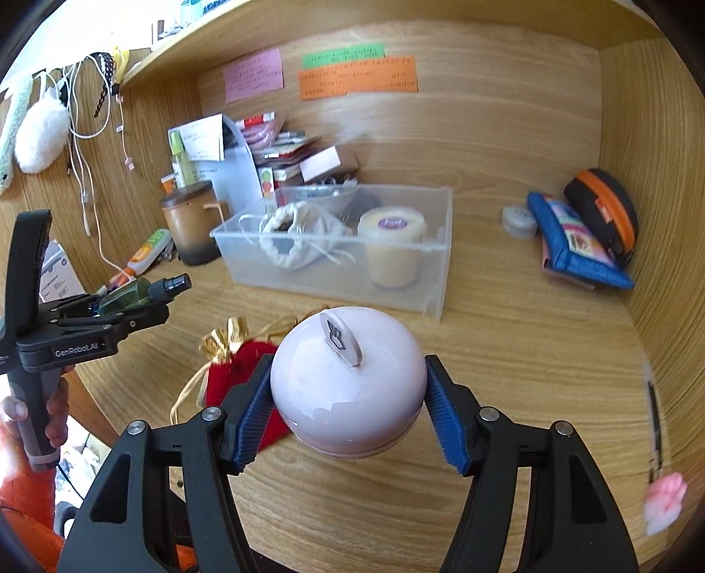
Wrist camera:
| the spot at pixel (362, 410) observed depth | 7.8 cm |
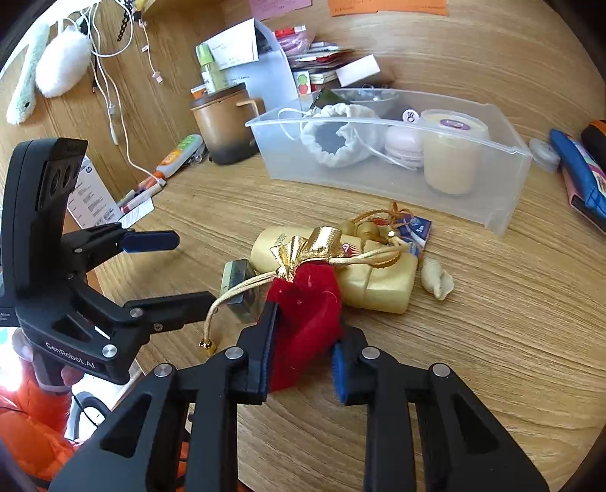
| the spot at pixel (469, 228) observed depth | 15.4 cm |
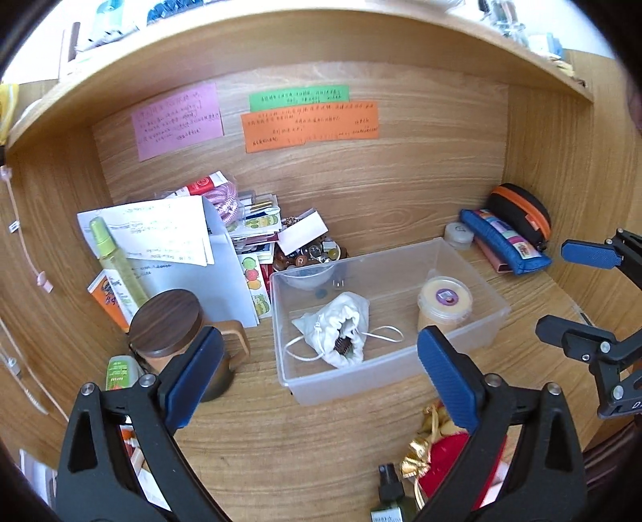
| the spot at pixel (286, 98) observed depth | 29.6 cm |
